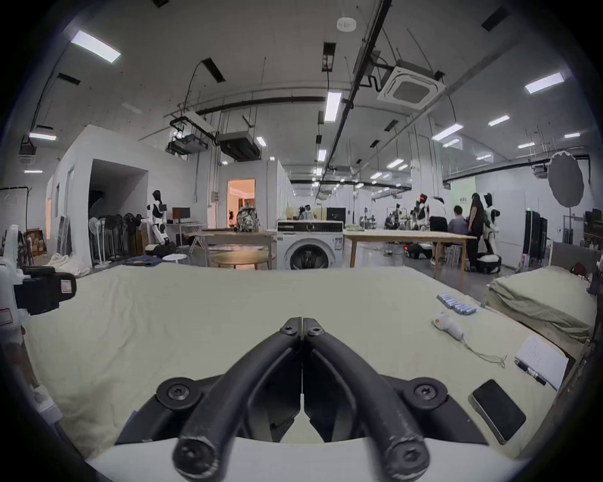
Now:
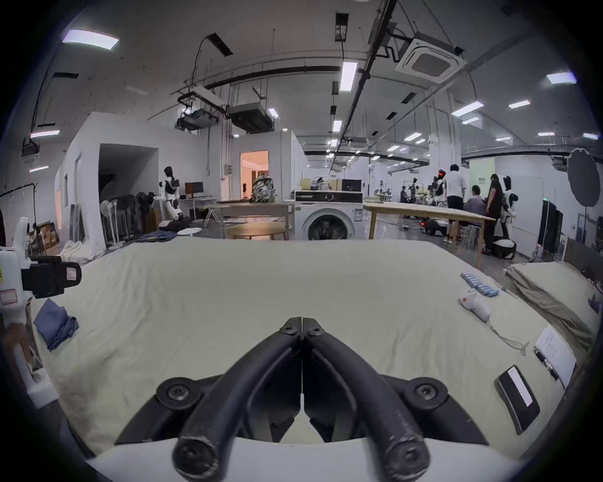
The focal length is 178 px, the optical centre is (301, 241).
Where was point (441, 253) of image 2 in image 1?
[419, 276]
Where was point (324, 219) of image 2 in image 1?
[306, 248]
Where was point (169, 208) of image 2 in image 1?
[156, 232]
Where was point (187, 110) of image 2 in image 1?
[179, 134]
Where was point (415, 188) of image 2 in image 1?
[398, 213]
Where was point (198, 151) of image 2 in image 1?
[187, 176]
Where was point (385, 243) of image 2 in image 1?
[367, 269]
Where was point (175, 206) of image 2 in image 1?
[162, 231]
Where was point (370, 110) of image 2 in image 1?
[354, 139]
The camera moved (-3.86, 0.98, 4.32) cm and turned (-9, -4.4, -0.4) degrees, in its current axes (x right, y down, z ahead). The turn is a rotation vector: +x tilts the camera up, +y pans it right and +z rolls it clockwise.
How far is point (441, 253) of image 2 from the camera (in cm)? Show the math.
Match in image 1: (419, 276)
Lens distortion: too large to triangulate
Depth by eye ≈ 79.7 cm
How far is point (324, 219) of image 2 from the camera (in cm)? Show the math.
Match in image 1: (306, 248)
Lens distortion: small
Without the rotation = (306, 248) rotated by (9, 4.4, 0.4) degrees = (320, 220)
Disparity in x = 320 - 324 = -4 px, too small to triangulate
Depth by eye ≈ 155.2 cm
